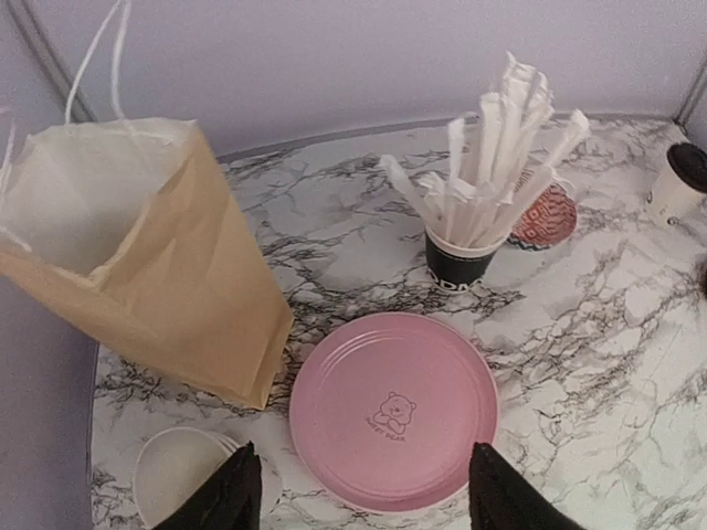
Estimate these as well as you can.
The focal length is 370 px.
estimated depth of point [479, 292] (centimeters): 41.4
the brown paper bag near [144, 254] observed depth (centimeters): 16.5
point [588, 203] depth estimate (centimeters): 47.1
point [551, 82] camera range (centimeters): 54.3
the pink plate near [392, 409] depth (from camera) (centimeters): 35.0
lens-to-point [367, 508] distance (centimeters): 28.3
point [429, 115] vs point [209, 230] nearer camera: point [209, 230]
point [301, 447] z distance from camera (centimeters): 31.8
